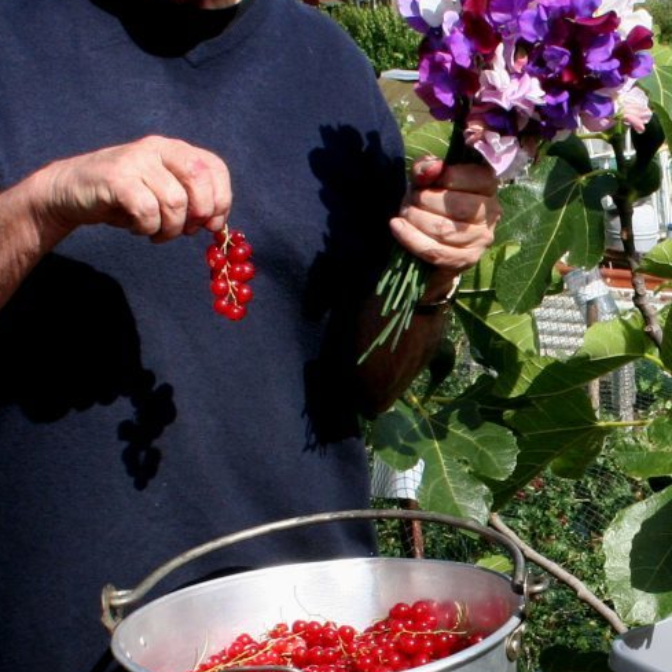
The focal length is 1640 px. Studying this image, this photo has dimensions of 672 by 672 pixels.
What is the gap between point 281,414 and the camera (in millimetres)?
1855

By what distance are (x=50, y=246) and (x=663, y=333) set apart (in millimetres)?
597

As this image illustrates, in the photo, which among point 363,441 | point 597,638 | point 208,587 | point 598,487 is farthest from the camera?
point 598,487

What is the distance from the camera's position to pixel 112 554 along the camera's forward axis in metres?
1.77

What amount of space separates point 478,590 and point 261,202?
1.70 feet

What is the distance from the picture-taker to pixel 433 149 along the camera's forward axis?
2.05 meters

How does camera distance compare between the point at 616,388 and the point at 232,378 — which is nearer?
the point at 232,378

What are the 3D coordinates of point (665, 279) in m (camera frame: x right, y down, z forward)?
(0.32, -0.05, 1.56)

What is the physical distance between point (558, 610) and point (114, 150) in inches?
136

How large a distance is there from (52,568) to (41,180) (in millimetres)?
455

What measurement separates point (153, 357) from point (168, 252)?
12 centimetres

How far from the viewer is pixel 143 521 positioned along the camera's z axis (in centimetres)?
178

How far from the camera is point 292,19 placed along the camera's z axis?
6.52ft

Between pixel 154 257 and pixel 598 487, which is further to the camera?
pixel 598 487

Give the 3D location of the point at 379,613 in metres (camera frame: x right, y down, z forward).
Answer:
(0.05, 0.29, 1.68)

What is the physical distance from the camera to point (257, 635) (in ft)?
5.35

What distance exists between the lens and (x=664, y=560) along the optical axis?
5.05 ft

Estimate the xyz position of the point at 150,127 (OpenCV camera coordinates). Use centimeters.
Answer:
(-20, -23, 181)

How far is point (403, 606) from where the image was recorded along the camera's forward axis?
63.0 inches

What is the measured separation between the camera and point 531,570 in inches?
64.0

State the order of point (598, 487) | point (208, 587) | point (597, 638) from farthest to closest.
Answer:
1. point (598, 487)
2. point (597, 638)
3. point (208, 587)

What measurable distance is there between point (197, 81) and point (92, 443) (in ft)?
1.40

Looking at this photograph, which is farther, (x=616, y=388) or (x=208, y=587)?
(x=616, y=388)
